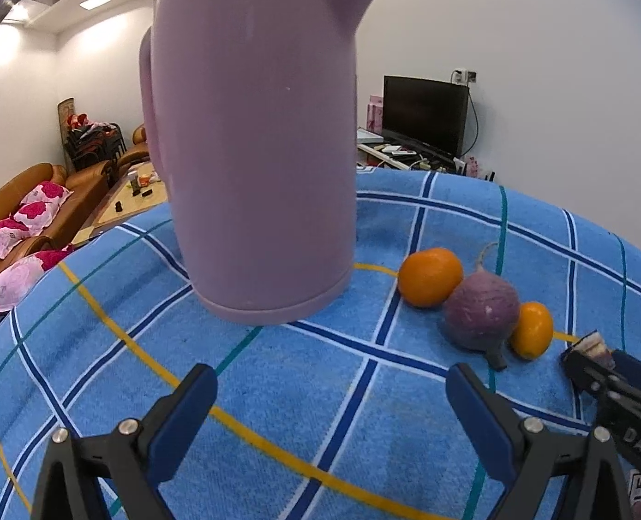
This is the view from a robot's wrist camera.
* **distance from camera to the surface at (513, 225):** 0.209 m
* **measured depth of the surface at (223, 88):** 0.107 m
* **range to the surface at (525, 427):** 0.055 m
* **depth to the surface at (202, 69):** 0.101 m
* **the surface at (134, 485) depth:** 0.037 m
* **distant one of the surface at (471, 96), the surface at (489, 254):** The surface at (471, 96)
